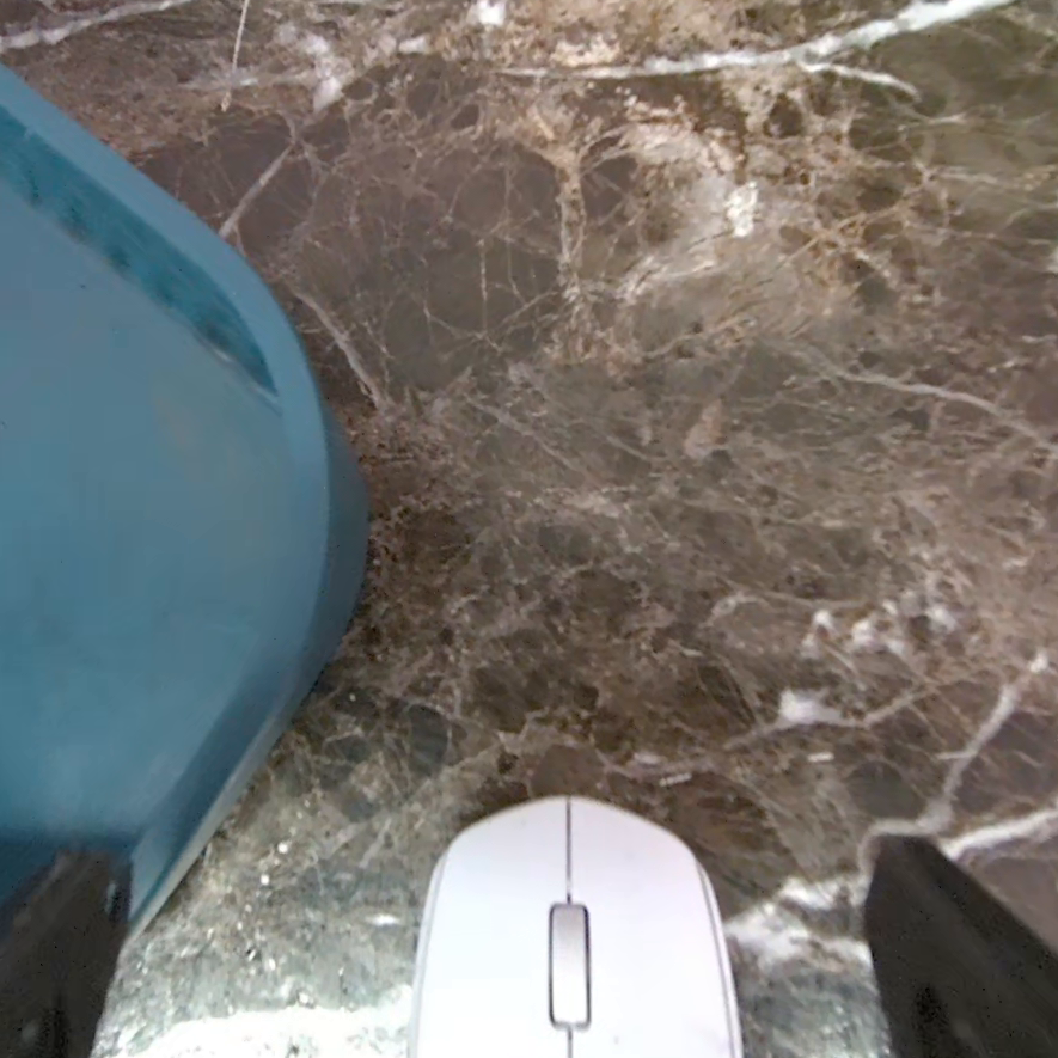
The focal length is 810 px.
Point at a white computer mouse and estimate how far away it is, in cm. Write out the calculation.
Location: (574, 1004)
Edge pixels: (416, 974), (731, 974)
Apparent size = 731 - 416 = 315 px
True size ≈ 5.5 cm
Depth = focal length * true size / apparent size = 810 * 5.5 / 315 = 14.1 cm
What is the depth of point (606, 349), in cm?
18.0
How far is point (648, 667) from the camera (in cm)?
16.8
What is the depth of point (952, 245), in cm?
17.4
